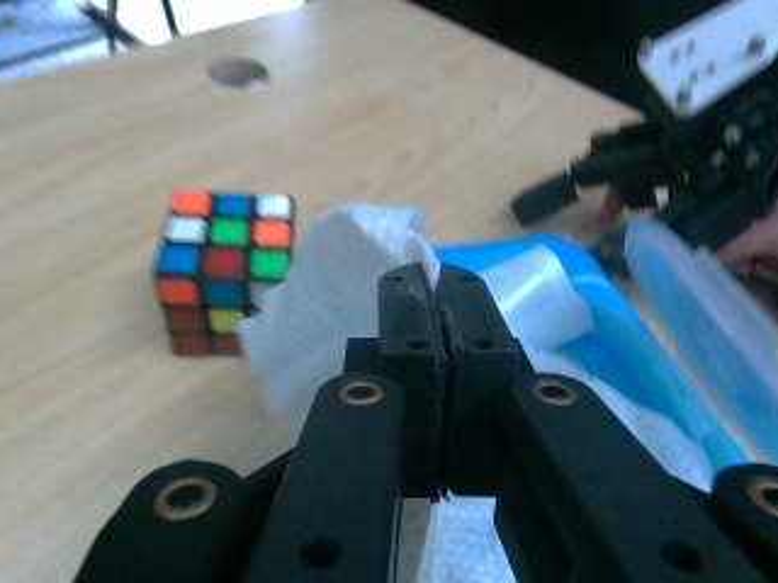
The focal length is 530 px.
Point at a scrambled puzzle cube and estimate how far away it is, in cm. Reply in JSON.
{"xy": [224, 251], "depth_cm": 22.5}
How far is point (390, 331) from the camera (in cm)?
8.2
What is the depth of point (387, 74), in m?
0.47
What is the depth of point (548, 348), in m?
0.19
